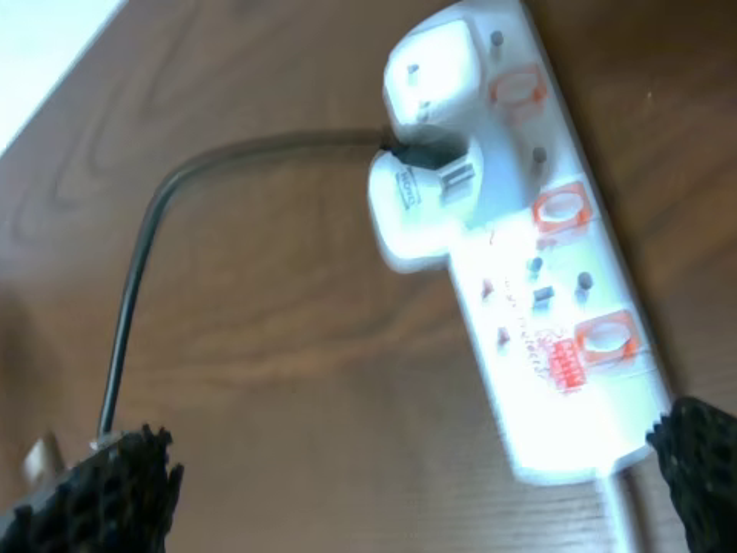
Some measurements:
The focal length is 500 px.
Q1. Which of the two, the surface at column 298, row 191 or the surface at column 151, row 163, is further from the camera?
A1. the surface at column 151, row 163

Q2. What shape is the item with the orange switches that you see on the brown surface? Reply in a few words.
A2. A long rectangle

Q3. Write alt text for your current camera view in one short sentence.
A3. A white power strip with a plug and dark cable lies on a wood-grain surface between two black gripper fingers.

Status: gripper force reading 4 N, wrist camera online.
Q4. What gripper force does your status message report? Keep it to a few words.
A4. 4 N

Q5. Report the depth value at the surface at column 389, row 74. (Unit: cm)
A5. about 24.2 cm

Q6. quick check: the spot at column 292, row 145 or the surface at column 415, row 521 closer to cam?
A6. the surface at column 415, row 521

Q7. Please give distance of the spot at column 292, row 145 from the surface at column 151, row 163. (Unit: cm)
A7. about 16.6 cm

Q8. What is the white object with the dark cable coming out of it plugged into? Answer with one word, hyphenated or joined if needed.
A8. Power-strip

